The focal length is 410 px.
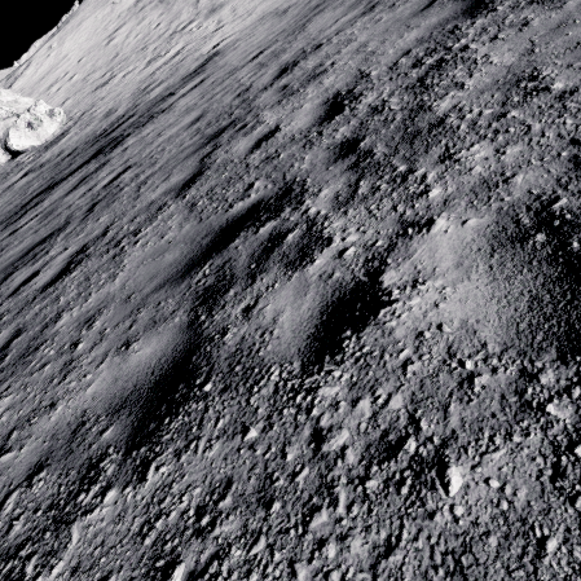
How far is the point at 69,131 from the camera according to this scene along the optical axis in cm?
2067

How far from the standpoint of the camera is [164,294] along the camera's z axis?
3491 mm

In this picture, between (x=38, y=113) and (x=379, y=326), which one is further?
(x=38, y=113)

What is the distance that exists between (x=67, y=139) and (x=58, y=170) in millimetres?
5504

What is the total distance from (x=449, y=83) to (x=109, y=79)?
27.6 meters

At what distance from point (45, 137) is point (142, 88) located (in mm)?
5740

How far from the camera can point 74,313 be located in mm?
4163

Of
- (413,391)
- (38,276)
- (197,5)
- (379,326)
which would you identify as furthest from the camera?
(197,5)

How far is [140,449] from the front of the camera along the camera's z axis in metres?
2.13

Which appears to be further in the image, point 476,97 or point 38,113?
point 38,113

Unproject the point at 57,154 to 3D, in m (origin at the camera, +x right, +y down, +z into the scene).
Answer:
(-9.97, -5.72, 17.84)

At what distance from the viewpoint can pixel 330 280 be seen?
98.9 inches

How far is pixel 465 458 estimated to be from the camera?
1.37 m

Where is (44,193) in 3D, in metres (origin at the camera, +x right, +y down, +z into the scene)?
(-7.51, -2.91, 12.62)

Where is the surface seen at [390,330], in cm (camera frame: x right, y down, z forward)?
(47, 20, 198)

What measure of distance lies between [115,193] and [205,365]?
6.45m

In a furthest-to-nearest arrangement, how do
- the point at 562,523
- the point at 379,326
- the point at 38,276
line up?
the point at 38,276
the point at 379,326
the point at 562,523

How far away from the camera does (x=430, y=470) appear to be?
1388 millimetres

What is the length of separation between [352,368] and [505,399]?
639 millimetres

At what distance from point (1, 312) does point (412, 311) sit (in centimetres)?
577

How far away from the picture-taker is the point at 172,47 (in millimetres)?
25499

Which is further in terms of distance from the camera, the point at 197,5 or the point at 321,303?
the point at 197,5

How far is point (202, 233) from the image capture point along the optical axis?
4159 millimetres
